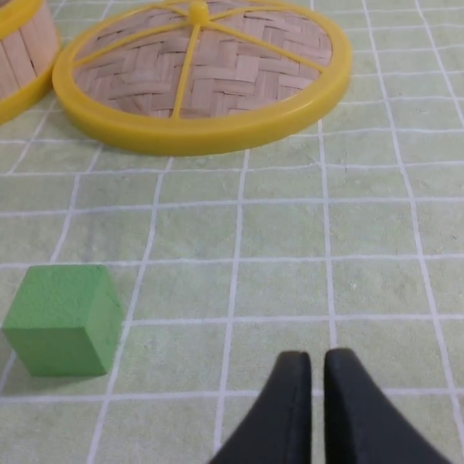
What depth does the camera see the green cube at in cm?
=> 23.9
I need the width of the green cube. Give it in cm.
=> 5.2
